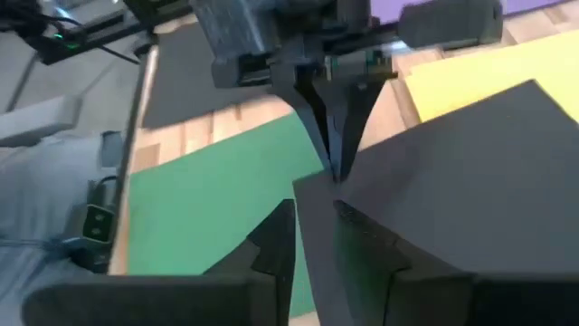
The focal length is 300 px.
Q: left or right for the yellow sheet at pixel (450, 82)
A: right
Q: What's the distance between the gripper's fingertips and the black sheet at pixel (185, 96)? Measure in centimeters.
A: 42.5
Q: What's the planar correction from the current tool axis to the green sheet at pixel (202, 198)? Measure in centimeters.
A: left: 12.1, down: 11.7
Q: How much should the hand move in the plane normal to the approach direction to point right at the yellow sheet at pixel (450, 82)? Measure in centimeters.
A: right: 18.1, up: 2.4
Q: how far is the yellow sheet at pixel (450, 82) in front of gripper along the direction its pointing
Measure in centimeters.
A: 26.4
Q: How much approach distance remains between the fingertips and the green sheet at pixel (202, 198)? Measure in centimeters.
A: 24.0
